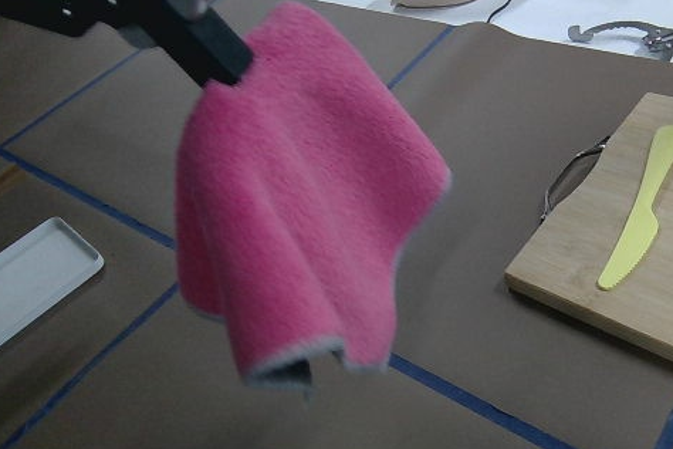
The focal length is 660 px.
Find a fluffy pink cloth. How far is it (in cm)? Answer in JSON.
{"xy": [359, 185], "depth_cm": 33.2}
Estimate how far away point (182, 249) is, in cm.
32.3
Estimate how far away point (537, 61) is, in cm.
68.6
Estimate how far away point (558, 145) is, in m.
0.587
